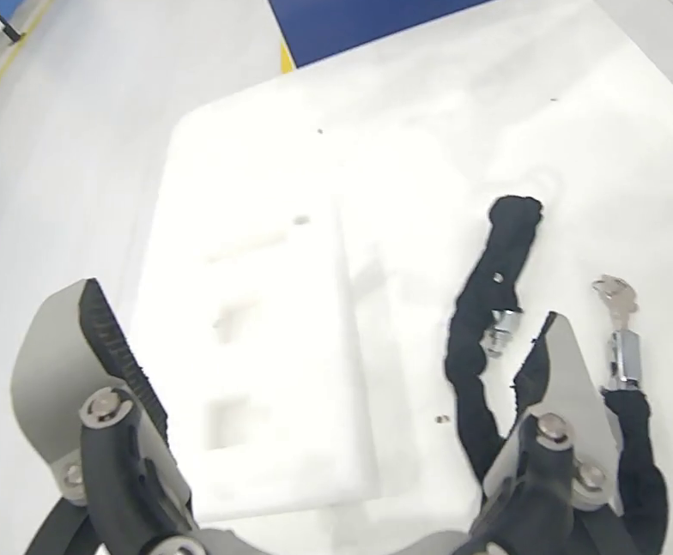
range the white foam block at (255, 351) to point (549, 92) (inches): 16.0
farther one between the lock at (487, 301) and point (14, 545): point (14, 545)
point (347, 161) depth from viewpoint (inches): 18.9
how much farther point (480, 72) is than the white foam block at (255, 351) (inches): 5.7
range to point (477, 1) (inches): 24.0
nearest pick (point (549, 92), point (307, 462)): point (307, 462)
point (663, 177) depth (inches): 13.6
